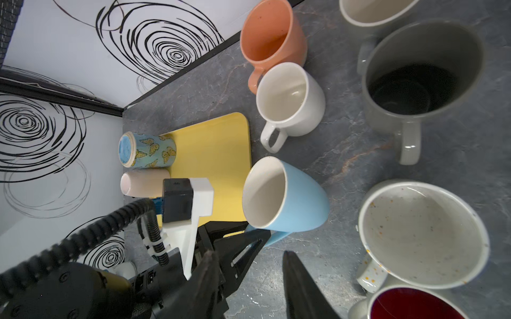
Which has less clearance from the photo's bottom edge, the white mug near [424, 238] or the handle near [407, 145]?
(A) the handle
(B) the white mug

(B)

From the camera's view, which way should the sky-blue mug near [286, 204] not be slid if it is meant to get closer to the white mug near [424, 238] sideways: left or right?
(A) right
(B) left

(B)

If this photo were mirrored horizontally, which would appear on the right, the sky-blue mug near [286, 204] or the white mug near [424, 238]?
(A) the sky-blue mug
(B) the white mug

(A)

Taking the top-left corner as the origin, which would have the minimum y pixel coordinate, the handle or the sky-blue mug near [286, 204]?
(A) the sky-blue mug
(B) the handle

(B)

